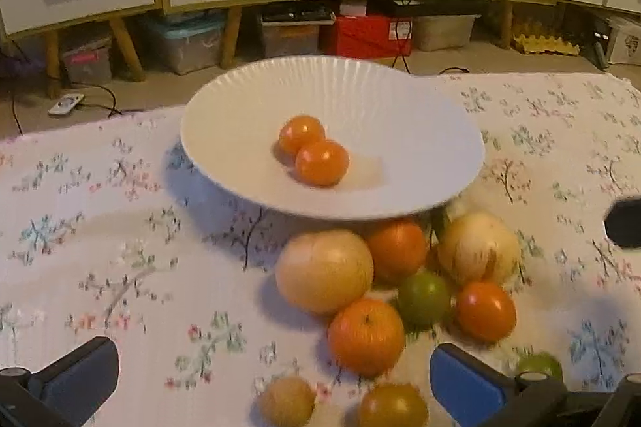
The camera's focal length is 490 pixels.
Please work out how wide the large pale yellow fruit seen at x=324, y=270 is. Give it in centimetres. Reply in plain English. Around 5.0 cm across.
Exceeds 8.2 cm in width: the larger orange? No.
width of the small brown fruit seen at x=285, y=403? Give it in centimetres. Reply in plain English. Somewhere near 2.3 cm.
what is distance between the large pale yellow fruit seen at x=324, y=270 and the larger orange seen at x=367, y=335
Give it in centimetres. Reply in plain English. I get 3.8 cm.
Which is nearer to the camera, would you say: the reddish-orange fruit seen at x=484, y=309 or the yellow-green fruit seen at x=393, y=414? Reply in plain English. The yellow-green fruit.
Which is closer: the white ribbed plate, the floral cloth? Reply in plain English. The floral cloth is closer to the camera.
